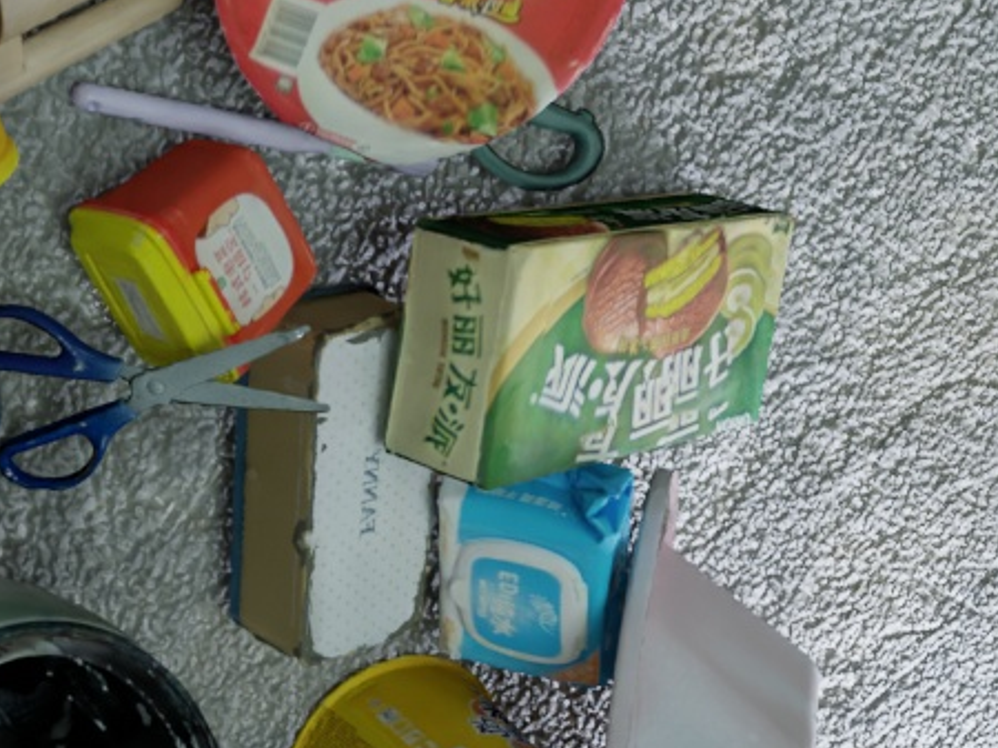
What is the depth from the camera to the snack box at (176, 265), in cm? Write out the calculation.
Edge pixels: (104, 304), (286, 203)
Physical size across the line of sight: about 9.2 cm
Apparent size = sqrt((286 - 104)^2 + (304 - 203)^2) = 208 px
Focal length: about 2040 px
Distance = focal length * physical size / apparent size = 2040 * 9.2 / 208 = 90.2 cm
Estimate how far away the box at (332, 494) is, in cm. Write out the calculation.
Edge pixels: (340, 288), (328, 657)
Physical size across the line of sight: about 17.6 cm
Apparent size = sqrt((340 - 328)^2 + (657 - 288)^2) = 369 px
Distance = focal length * physical size / apparent size = 2040 * 17.6 / 369 = 97.3 cm
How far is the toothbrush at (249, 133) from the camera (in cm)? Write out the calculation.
Edge pixels: (72, 94), (431, 170)
Physical size across the line of sight: about 16.8 cm
Apparent size = sqrt((431 - 72)^2 + (170 - 94)^2) = 367 px
Distance = focal length * physical size / apparent size = 2040 * 16.8 / 367 = 93.4 cm
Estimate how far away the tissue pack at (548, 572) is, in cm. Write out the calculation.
Edge pixels: (580, 466), (578, 683)
Physical size across the line of sight: about 10.6 cm
Apparent size = sqrt((580 - 578)^2 + (683 - 466)^2) = 217 px
Distance = focal length * physical size / apparent size = 2040 * 10.6 / 217 = 99.6 cm
